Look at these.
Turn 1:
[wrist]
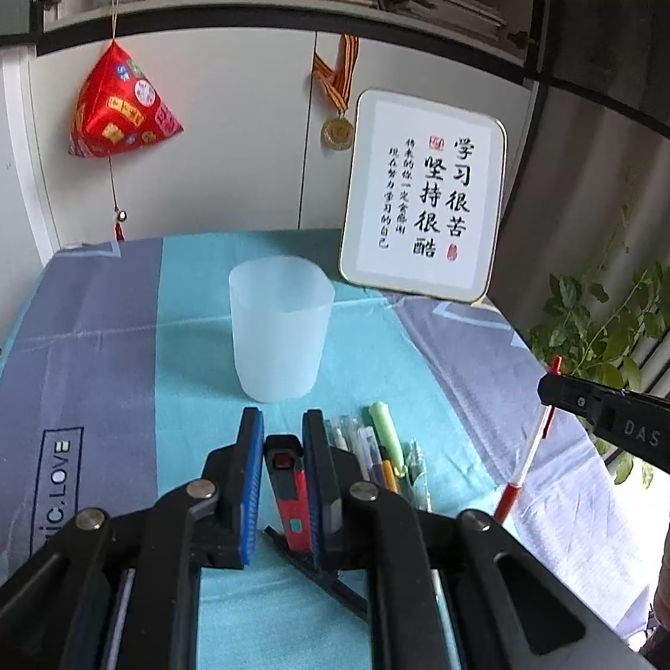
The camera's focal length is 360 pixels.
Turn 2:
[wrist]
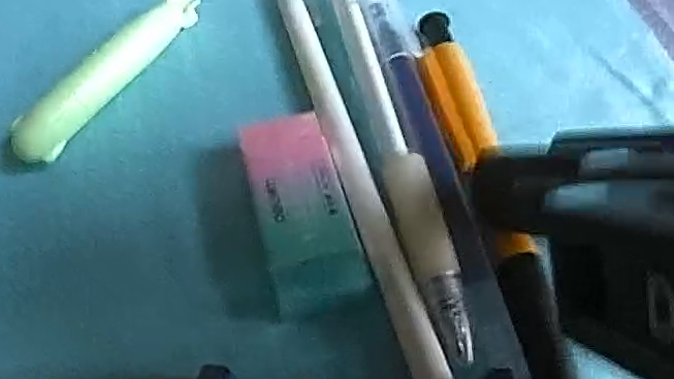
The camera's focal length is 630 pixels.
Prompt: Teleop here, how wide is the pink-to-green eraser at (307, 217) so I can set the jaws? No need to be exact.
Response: About 0.02 meters across.

